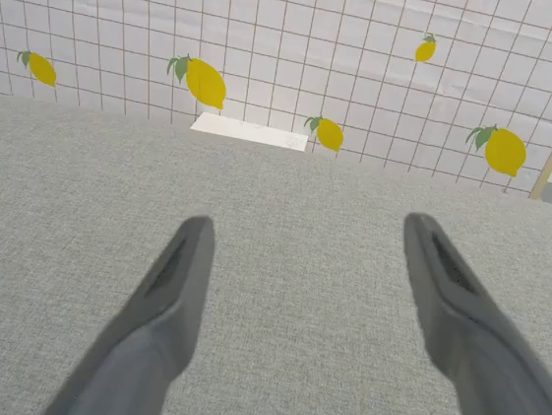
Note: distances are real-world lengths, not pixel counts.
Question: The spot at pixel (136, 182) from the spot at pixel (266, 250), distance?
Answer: 106 mm

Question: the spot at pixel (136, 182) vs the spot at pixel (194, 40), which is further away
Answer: the spot at pixel (194, 40)

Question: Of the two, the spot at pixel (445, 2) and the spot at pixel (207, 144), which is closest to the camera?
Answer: the spot at pixel (207, 144)

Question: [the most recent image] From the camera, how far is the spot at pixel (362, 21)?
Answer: 755 mm

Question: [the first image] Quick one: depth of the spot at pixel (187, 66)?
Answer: 844 mm

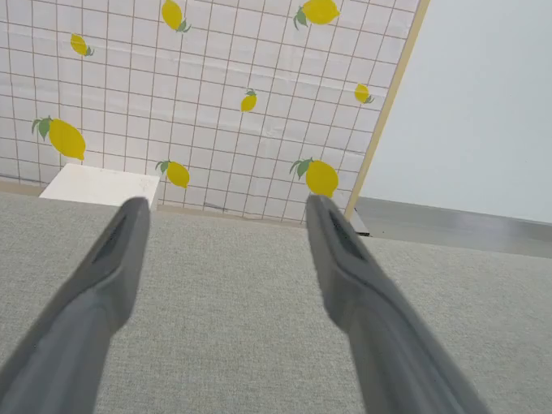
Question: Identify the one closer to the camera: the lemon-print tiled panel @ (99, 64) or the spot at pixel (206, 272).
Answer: the spot at pixel (206, 272)

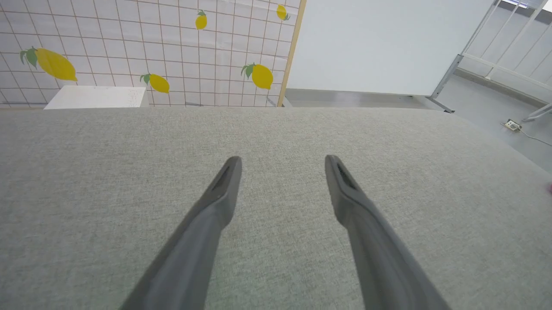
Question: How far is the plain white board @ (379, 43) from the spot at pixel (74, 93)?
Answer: 1081 mm

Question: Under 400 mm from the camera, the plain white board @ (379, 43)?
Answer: no

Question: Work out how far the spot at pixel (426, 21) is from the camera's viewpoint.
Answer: 910 mm

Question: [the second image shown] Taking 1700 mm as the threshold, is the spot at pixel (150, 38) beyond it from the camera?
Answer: no

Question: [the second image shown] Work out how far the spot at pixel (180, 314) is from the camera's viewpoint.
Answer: 277 mm

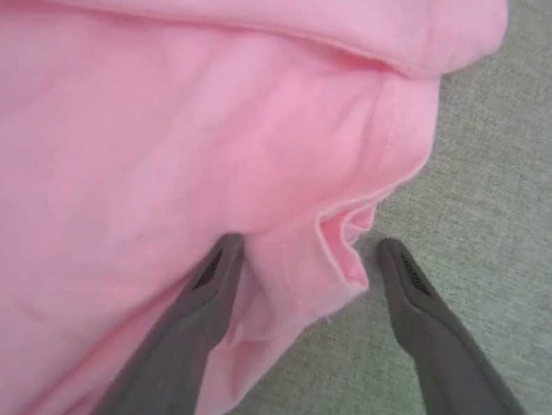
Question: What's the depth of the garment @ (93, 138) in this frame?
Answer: 107 mm

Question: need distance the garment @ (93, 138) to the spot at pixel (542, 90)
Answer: 140 mm

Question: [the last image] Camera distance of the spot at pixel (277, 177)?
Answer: 103 mm

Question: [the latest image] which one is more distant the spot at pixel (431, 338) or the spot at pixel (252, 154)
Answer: the spot at pixel (252, 154)

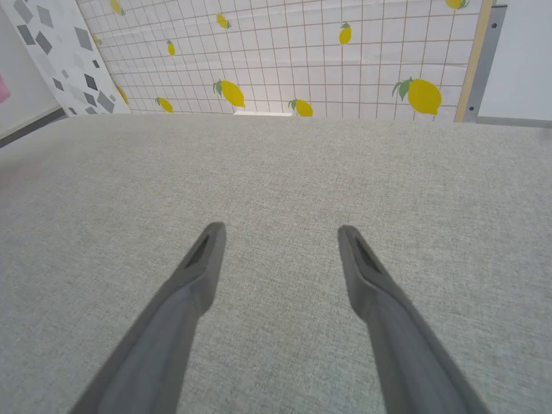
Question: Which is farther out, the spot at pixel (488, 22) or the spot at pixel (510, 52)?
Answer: the spot at pixel (510, 52)

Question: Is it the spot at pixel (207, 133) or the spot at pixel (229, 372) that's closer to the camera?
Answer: the spot at pixel (229, 372)

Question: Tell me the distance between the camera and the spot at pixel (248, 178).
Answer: 254 mm

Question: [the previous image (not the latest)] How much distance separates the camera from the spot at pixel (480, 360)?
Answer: 63 mm

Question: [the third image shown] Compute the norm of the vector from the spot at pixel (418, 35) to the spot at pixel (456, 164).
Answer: 951 mm

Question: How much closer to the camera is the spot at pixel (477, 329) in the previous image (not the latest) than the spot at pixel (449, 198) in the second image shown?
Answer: 1031 mm

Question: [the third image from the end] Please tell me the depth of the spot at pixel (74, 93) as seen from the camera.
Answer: 525 mm

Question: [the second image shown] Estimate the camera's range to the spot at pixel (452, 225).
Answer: 1136 mm

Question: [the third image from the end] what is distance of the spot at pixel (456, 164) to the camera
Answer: 274 mm

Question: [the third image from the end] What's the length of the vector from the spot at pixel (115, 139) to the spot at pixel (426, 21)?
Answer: 1214 mm

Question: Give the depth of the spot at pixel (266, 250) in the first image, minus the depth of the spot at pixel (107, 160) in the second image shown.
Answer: -498 mm

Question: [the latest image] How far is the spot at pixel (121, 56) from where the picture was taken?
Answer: 953 mm

